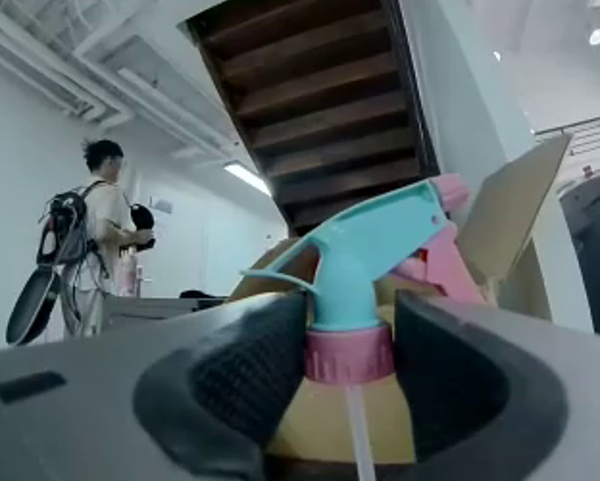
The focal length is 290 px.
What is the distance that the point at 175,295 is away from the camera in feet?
10.028

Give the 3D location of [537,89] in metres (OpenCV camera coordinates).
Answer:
(4.540, -2.640, 3.870)

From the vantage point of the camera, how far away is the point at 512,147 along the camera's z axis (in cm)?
57.1

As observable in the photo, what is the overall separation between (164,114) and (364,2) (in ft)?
5.790

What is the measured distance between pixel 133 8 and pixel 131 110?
0.965 metres

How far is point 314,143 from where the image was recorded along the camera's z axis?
6.572ft

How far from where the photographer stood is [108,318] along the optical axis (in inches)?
43.30

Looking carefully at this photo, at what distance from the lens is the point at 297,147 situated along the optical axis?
6.731 ft

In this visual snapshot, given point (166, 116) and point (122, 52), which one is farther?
point (166, 116)

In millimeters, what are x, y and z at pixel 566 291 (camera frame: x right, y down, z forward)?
(558, 151, 492)

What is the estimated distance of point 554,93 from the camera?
3.726 m

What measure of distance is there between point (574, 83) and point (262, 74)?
614.1 centimetres

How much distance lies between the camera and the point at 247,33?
147.9cm

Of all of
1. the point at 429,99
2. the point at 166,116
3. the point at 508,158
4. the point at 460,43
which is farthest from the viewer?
the point at 166,116

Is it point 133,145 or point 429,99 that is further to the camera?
point 133,145

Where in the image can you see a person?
[100, 214]

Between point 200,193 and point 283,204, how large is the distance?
4.964 feet

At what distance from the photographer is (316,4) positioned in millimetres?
1266
